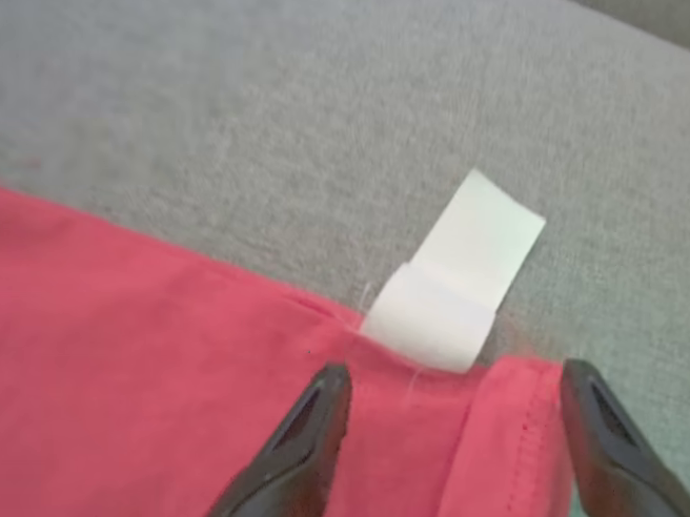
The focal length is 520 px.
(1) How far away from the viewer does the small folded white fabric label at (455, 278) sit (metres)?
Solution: 0.129 metres.
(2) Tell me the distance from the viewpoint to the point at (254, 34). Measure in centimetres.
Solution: 17.5 centimetres.
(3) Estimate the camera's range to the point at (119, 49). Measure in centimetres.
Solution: 16.6 centimetres.
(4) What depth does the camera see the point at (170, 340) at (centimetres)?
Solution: 11.7 centimetres.
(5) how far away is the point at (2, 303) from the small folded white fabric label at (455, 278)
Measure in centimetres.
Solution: 9.8 centimetres.
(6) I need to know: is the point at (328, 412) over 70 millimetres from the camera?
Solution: Yes.
